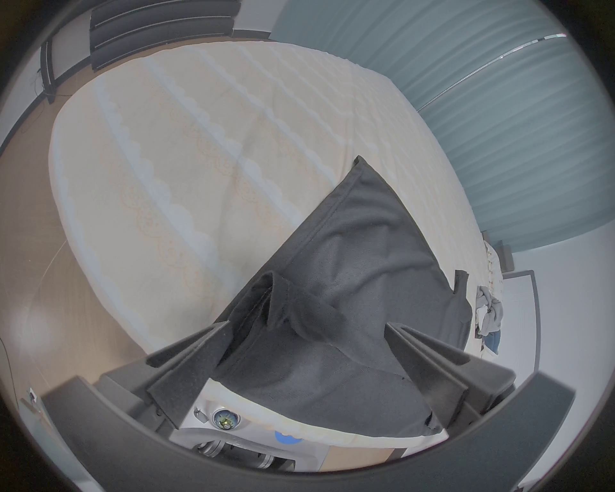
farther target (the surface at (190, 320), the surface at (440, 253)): surface at (440, 253)
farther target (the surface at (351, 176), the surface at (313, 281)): surface at (351, 176)
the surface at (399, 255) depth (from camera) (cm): 21.6
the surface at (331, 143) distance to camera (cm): 21.0
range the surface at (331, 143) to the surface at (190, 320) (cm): 25.6
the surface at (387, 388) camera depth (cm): 15.7
